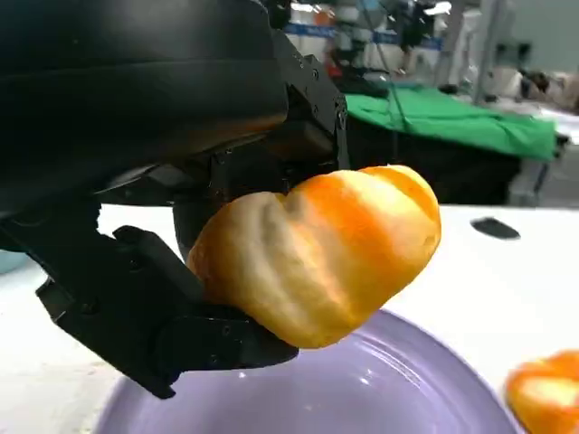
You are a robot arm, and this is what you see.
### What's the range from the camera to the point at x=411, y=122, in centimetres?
69.5 centimetres

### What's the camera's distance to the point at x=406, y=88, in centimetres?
113.3 centimetres

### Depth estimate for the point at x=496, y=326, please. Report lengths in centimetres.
28.4 centimetres

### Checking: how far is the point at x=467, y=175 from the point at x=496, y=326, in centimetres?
51.3 centimetres

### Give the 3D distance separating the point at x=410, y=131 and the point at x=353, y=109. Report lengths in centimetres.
11.9 centimetres

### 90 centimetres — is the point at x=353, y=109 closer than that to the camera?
yes

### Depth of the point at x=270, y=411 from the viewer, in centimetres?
19.5 centimetres

